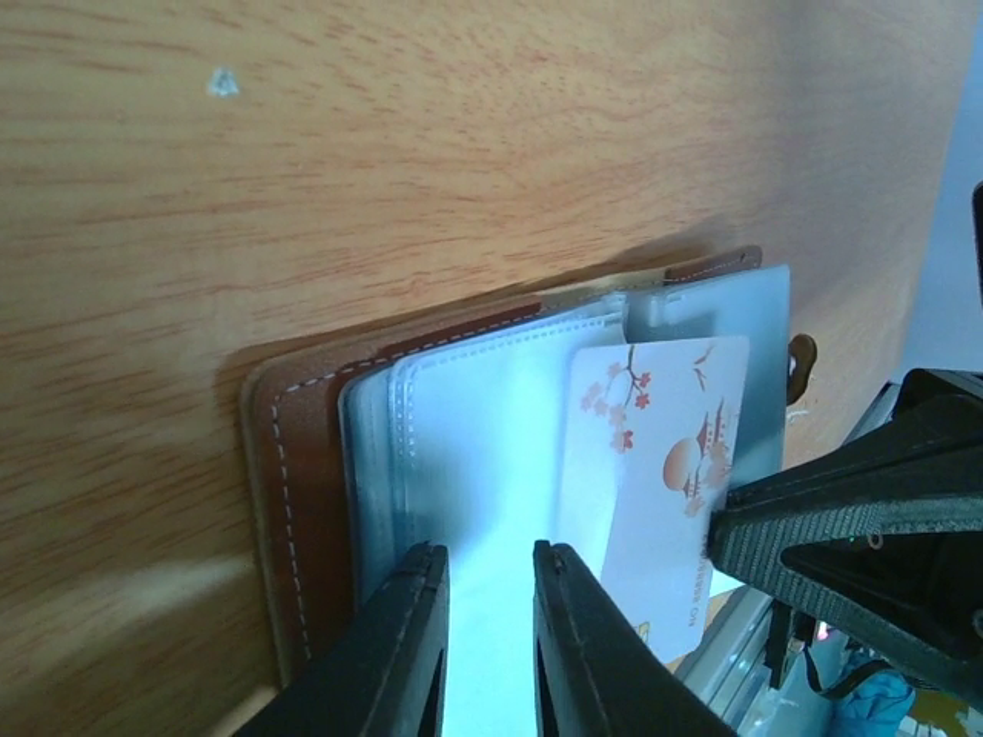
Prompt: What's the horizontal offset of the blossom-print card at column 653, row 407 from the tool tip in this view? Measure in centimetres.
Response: About 3.4 cm right.

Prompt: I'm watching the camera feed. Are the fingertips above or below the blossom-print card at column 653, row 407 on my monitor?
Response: The fingertips appear below the blossom-print card at column 653, row 407 in the frame.

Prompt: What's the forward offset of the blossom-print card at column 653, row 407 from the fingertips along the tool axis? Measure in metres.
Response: Roughly 0.041 m.

